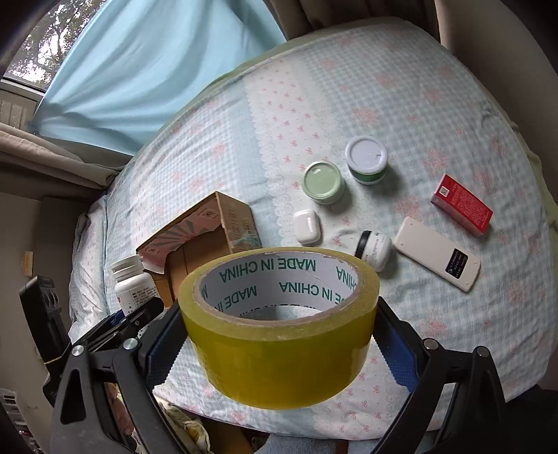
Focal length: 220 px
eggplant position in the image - No eggplant in view
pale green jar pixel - x=322, y=181
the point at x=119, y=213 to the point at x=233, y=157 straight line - 66.9 cm
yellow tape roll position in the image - x=279, y=332
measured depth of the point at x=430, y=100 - 23.6 cm
